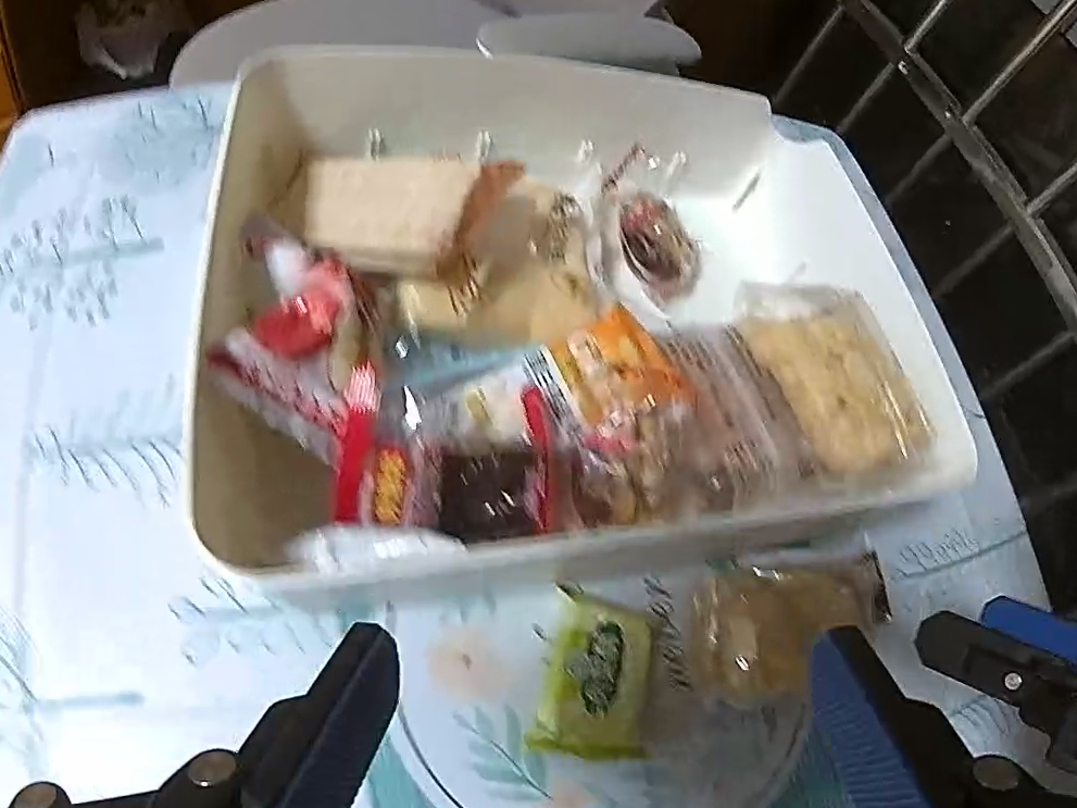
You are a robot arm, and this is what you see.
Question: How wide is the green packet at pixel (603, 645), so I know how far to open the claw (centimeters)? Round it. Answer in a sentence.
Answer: From the image, the width of the green packet at pixel (603, 645) is estimated at 4 centimeters.

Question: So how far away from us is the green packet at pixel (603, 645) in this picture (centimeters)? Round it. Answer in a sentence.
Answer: The green packet at pixel (603, 645) has a depth from the camera of 26 centimeters.

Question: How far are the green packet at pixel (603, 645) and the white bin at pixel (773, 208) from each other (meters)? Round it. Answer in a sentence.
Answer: From the green packet at pixel (603, 645) to the white bin at pixel (773, 208) it is 0.29 meters.

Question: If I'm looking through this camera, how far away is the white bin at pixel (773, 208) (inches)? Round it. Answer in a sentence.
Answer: The white bin at pixel (773, 208) sits 15 inches from the camera.

